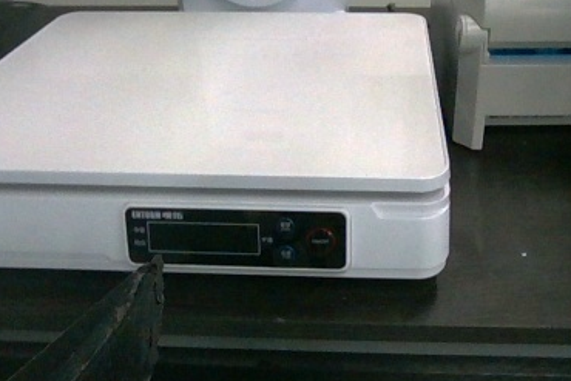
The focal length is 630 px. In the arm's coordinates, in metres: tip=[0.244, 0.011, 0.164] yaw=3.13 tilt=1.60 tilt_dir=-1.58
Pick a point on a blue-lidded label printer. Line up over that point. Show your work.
Blue-lidded label printer: pixel (565, 26)
Where the gripper would land: below the image
Offset right in the image: about 0.150 m
Offset up in the image: about 0.397 m
Image right, in the arm's axes = (cos(yaw), sin(yaw)) = (cos(3.13), sin(3.13)) = (-1.000, 0.012)
Image up, in the arm's axes = (-sin(yaw), cos(yaw)) = (-0.012, -1.000)
Move = offset right * image right + offset up * image up = 0.150 * (-1.000, 0.012) + 0.397 * (-0.012, -1.000) = (-0.155, -0.395) m
Goal = tip + move = (0.244, 0.011) + (-0.155, -0.395) = (0.089, -0.384) m
Length of the move = sqrt((-0.155)^2 + (-0.395)^2) = 0.424 m
Lined up before the move (within 0.02 m)? 0.424 >= 0.02, so no
